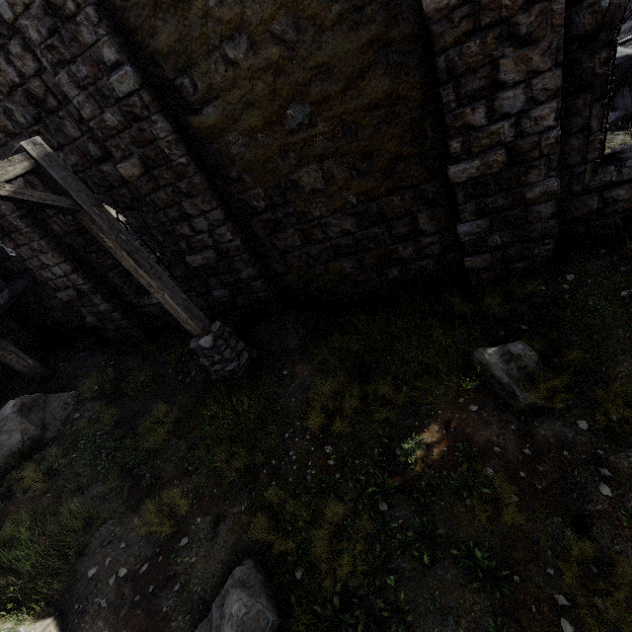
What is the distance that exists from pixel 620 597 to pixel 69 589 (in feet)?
20.9

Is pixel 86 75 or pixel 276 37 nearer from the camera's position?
pixel 276 37

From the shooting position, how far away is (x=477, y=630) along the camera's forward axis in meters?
3.03

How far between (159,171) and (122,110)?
3.16 feet

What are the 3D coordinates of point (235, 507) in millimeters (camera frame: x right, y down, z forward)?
(-1219, 2894, 4785)

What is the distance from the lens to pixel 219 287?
7266 millimetres

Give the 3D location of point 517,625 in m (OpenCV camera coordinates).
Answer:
(1.91, 2.94, 3.00)

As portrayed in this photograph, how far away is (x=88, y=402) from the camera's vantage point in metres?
7.58

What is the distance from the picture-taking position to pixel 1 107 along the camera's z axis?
5703mm

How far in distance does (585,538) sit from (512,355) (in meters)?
2.22

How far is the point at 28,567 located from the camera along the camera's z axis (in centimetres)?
412

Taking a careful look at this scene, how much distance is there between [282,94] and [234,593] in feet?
21.6

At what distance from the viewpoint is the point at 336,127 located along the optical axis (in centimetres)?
487

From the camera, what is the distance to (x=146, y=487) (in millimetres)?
5480

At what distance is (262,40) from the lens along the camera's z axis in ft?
14.2

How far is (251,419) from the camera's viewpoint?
5273 millimetres

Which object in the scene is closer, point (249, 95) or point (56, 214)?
point (249, 95)

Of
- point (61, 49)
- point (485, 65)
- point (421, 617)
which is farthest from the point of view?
point (61, 49)

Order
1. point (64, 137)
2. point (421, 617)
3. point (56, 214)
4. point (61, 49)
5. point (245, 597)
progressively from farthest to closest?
point (56, 214)
point (64, 137)
point (61, 49)
point (245, 597)
point (421, 617)

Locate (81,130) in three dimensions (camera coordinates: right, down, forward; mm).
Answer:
(-4239, -3346, 5711)

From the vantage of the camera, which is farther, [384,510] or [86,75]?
[86,75]

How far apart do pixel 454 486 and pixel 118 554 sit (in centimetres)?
479

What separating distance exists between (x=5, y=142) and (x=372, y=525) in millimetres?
9279
